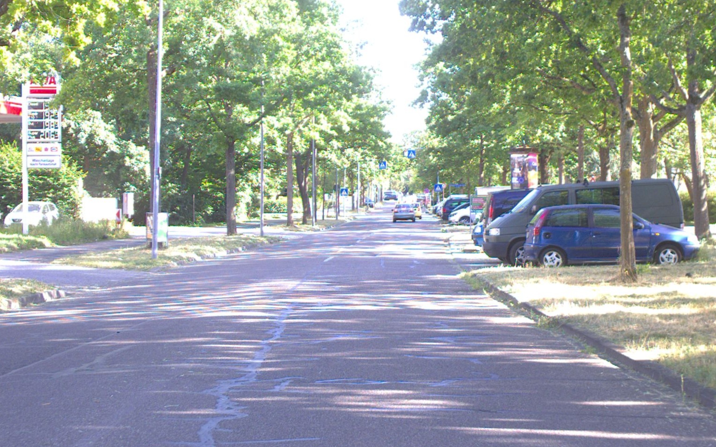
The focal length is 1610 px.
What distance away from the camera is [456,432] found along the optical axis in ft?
35.2

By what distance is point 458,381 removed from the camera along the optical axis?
13.9 m

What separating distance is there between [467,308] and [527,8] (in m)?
6.79

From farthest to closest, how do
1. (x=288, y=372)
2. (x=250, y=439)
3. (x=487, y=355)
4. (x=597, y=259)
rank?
(x=597, y=259) → (x=487, y=355) → (x=288, y=372) → (x=250, y=439)

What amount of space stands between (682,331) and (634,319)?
1355 millimetres

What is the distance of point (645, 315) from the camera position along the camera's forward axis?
65.7 feet

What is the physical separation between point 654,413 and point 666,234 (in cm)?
2249

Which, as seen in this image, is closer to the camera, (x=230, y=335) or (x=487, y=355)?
(x=487, y=355)

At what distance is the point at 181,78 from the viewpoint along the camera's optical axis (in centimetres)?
5502

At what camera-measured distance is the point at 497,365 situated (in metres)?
15.3

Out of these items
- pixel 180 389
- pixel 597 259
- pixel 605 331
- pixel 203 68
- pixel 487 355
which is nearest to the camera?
pixel 180 389

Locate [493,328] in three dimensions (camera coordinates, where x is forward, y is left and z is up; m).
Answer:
(19.89, -1.68, -1.30)

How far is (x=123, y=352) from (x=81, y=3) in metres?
14.4

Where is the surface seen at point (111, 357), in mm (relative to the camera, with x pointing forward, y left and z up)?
(16564, 2542, -1375)

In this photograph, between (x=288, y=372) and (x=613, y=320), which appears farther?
(x=613, y=320)

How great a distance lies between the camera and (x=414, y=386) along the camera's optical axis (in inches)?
531

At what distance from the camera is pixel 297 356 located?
1618 centimetres

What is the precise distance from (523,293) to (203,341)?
913 cm

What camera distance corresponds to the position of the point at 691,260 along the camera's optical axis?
33824mm

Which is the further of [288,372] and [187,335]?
[187,335]

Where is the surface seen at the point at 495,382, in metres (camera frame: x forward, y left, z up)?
(13.86, -1.19, -1.36)

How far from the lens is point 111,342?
18.6 m

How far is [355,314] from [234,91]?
130ft
